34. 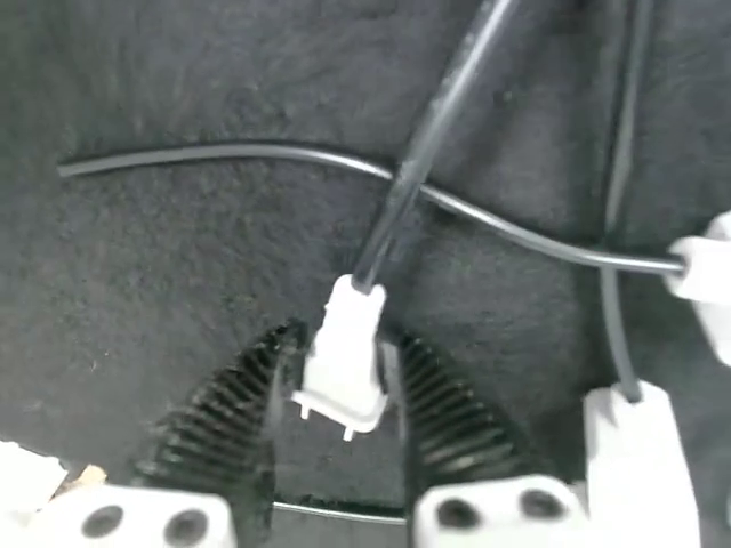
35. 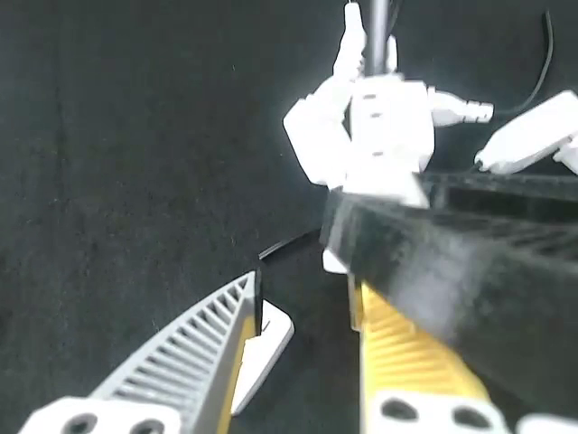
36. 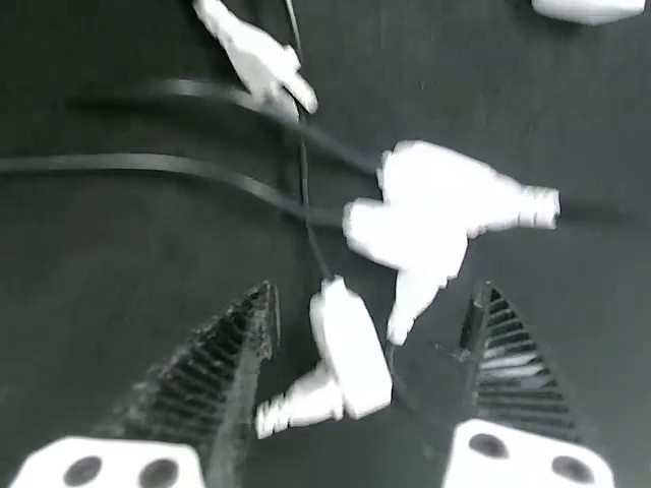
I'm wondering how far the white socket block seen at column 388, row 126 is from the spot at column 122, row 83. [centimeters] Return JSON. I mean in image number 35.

{"value_cm": 19.5}

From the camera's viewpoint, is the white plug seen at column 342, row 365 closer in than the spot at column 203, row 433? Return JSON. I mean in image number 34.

{"value": false}

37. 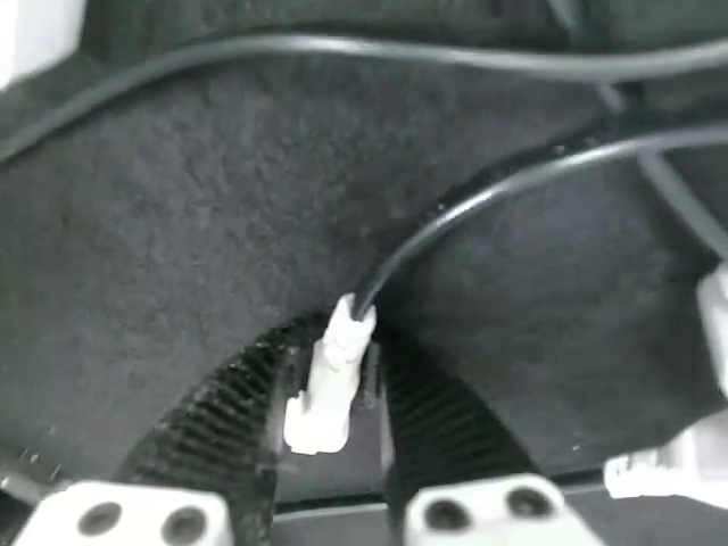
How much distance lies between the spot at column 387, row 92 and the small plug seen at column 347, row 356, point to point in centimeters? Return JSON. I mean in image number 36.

{"value_cm": 12.2}

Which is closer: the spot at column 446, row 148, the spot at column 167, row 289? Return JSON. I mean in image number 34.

{"value": "spot at column 446, row 148"}

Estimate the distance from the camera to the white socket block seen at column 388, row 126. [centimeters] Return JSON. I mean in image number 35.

{"value_cm": 22.2}

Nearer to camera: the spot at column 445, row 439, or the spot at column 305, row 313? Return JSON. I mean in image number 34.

{"value": "spot at column 445, row 439"}

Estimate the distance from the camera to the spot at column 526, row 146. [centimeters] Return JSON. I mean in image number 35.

{"value_cm": 22.0}

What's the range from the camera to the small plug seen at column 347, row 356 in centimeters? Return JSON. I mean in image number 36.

{"value_cm": 20.4}

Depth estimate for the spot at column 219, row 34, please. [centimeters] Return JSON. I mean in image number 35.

{"value_cm": 31.3}

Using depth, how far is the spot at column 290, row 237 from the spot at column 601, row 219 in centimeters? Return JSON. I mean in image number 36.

{"value_cm": 21.3}

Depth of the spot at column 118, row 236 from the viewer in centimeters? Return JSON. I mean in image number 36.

{"value_cm": 17.8}

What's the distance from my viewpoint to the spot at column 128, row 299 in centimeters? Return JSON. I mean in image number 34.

{"value_cm": 14.5}

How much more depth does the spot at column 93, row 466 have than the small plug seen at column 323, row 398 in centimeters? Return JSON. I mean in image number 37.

{"value_cm": 7.4}

